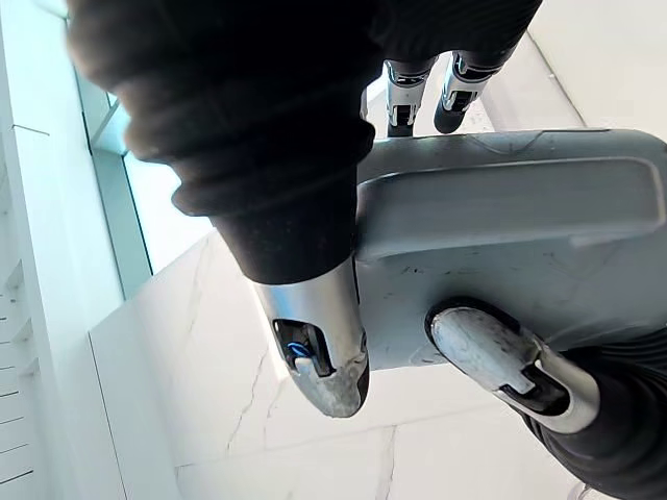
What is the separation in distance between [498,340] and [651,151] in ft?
0.229

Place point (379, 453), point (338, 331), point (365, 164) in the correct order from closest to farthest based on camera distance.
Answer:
point (338, 331) < point (365, 164) < point (379, 453)

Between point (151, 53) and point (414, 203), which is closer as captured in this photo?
point (151, 53)

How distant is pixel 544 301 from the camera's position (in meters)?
0.092

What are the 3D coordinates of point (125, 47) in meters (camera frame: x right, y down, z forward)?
(-0.026, -0.028, 0.041)

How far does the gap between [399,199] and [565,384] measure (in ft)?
0.235

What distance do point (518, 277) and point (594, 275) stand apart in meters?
0.025

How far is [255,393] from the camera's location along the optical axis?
3.034ft

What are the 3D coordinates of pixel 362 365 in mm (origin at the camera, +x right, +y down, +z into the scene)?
(9, 26, 77)

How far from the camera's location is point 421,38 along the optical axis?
83 millimetres

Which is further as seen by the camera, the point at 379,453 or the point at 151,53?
the point at 379,453

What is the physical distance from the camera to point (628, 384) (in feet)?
0.329

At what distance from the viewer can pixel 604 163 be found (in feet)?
0.279

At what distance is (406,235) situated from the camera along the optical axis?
74 millimetres

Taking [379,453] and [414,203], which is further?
[379,453]

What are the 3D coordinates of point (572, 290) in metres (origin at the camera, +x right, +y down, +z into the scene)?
(0.072, 0.008, 0.092)

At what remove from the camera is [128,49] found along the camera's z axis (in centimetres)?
4.1

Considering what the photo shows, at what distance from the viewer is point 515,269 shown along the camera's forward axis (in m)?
0.087

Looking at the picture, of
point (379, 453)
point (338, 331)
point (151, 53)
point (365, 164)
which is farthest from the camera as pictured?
point (379, 453)

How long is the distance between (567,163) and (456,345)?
0.190ft

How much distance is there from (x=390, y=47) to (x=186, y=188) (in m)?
0.069

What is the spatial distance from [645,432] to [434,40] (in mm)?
137

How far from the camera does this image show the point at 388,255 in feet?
0.247
